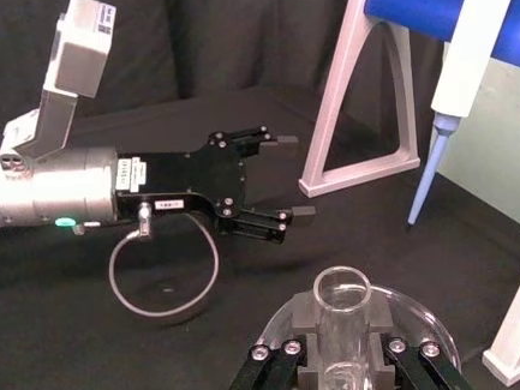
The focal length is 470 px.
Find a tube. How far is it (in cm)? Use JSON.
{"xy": [341, 288], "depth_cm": 15.0}
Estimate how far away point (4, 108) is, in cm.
69.1
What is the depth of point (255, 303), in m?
0.404
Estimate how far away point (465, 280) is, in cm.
43.4
